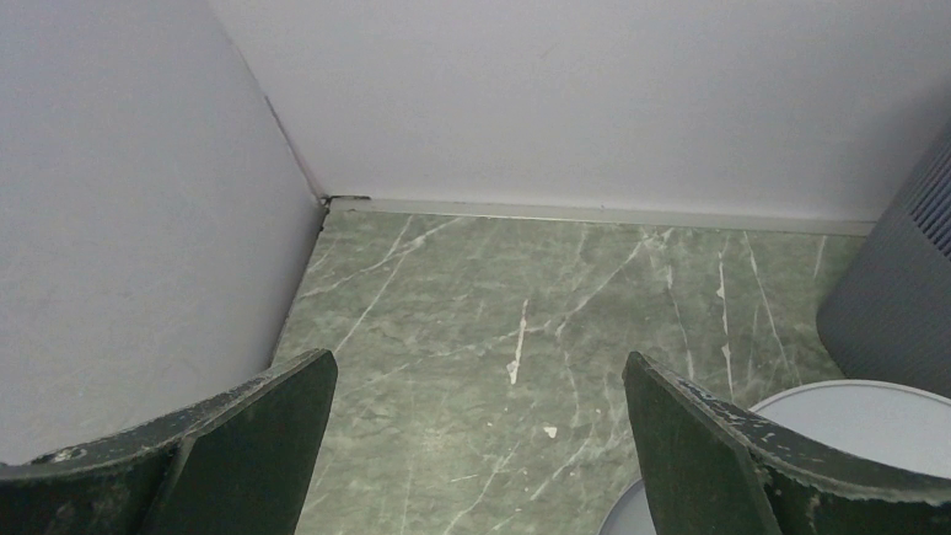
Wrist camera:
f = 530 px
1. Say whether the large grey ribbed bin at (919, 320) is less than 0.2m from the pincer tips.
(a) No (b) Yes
(a)
